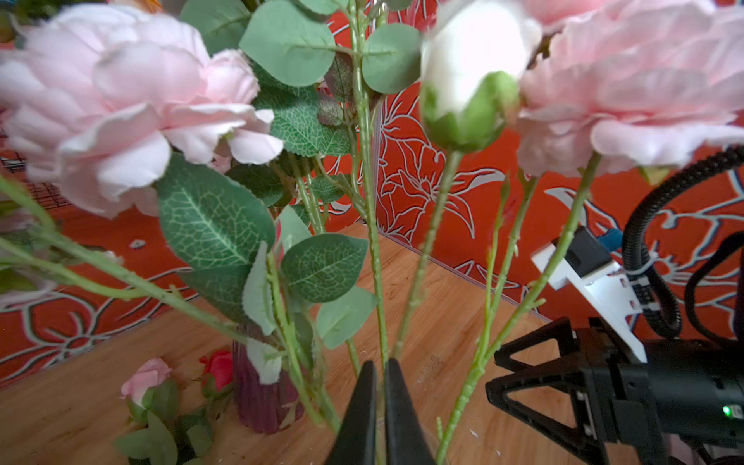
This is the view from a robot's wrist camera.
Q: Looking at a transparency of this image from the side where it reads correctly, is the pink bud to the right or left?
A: left
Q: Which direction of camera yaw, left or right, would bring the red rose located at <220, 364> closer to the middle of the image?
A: left
